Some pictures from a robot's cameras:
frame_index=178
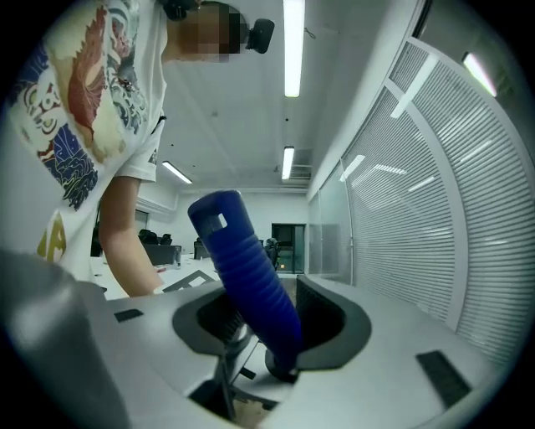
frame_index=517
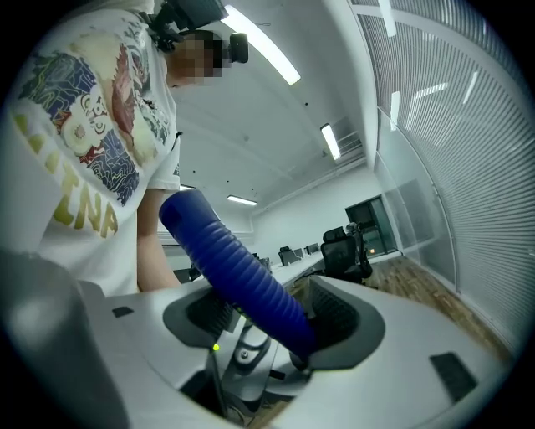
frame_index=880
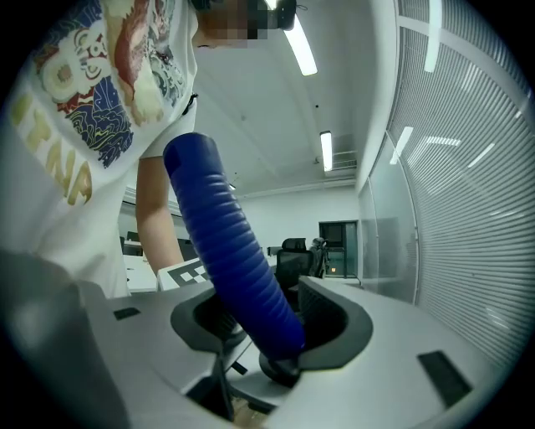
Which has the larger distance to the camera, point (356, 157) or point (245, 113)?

Point (356, 157) is more distant.

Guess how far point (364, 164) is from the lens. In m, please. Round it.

Point (364, 164) sits about 2.2 metres away.

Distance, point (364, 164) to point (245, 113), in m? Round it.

They're about 2.8 metres apart.

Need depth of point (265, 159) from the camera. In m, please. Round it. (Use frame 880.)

Estimated at 3.6 metres.

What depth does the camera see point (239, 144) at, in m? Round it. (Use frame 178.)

Roughly 3.2 metres from the viewpoint.

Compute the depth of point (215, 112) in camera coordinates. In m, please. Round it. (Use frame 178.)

Depth: 2.2 metres.

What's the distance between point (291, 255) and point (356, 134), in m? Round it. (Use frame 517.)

~3.6 metres

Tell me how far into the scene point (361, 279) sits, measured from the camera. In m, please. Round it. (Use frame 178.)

1.1 metres, roughly.

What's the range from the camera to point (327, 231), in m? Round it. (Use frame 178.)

Approximately 2.5 metres.

